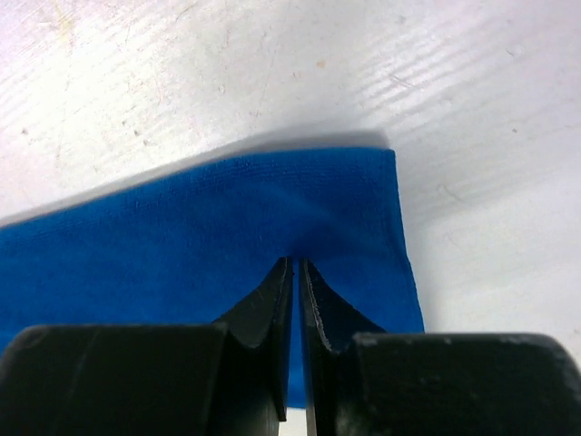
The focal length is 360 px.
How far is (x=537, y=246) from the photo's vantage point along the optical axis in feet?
0.51

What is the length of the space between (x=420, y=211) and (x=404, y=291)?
0.127 feet

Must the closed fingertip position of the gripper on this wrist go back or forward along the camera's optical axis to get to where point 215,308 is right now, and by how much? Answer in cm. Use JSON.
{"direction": "forward", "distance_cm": 2.7}

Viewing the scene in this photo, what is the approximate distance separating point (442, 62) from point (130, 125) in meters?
0.11

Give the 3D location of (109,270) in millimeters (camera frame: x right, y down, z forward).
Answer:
(-89, 22, 167)

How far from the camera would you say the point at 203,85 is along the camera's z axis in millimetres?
125

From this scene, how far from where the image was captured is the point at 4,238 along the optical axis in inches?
6.32

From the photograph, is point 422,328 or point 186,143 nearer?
point 186,143

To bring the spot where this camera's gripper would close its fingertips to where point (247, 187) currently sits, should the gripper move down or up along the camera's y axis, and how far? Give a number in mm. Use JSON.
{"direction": "up", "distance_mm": 32}

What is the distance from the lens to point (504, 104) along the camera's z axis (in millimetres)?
124

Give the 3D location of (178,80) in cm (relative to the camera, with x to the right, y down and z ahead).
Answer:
(-4.2, -5.0, 12.4)

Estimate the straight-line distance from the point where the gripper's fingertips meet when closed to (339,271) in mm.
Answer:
22

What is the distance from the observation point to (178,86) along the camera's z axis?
4.93 inches

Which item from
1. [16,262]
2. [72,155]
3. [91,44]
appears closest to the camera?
[91,44]

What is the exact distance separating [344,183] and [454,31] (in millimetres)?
60

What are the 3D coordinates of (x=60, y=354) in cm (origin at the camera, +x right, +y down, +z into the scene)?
(-2.2, 1.2, 3.2)

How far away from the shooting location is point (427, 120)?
128 millimetres

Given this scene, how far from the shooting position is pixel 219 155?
0.456ft

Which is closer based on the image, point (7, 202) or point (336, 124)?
point (336, 124)

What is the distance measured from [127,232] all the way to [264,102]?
0.08m

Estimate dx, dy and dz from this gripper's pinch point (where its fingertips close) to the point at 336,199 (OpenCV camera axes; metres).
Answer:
(0.016, -0.027, -0.011)

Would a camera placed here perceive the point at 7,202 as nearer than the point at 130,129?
No

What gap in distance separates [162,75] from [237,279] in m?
0.09

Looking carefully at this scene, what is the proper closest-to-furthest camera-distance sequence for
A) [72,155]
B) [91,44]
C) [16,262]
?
1. [91,44]
2. [72,155]
3. [16,262]

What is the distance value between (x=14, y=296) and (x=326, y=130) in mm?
176

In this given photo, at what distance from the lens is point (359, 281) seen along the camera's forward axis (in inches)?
6.35

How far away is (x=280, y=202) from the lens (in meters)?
0.14
